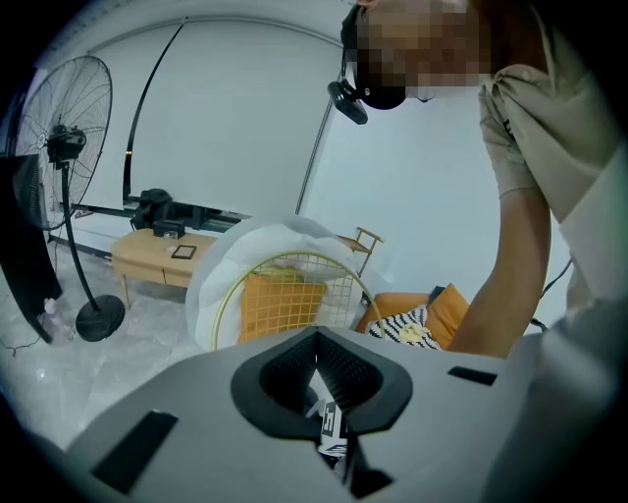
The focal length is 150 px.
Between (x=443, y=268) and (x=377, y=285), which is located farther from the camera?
(x=377, y=285)

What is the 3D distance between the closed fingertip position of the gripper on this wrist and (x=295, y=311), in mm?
593

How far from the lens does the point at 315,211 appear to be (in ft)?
4.044

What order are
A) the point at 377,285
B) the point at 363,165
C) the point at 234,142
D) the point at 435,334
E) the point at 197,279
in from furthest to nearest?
the point at 377,285, the point at 363,165, the point at 234,142, the point at 435,334, the point at 197,279

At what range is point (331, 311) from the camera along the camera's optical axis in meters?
0.777

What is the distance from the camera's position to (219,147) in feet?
2.988

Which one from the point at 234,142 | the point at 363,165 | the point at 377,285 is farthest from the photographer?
the point at 377,285

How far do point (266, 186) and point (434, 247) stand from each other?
150.8cm

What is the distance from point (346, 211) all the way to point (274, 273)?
3.111ft

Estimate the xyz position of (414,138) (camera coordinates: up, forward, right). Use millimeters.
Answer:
(1209, 1151, 1052)

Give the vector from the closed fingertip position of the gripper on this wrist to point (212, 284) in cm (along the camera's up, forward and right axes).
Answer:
(-6.3, 36.3, -38.1)

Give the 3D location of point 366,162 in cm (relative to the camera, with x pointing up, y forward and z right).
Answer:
(80.6, 116.7, 46.3)

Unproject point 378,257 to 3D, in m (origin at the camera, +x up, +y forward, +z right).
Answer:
(-0.058, 1.550, 0.698)

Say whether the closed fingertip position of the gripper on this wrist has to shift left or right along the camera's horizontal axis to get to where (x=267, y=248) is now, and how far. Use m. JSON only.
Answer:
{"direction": "left", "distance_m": 0.180}

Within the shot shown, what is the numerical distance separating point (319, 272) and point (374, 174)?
1121 millimetres

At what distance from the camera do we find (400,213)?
136.1 cm

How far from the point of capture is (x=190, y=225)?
1074mm

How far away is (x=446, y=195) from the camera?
96.1 cm

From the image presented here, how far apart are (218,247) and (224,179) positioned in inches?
32.78

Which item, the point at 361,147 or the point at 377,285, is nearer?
the point at 361,147

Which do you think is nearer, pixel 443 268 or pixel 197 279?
pixel 197 279

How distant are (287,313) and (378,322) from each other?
48.6 cm

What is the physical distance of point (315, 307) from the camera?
0.732 meters

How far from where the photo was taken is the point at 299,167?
3.797ft

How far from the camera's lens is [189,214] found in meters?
1.053

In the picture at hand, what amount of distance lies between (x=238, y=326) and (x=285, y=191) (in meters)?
1.075

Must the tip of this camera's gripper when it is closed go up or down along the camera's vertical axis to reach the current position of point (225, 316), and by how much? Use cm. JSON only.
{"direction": "down", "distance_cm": 20.4}
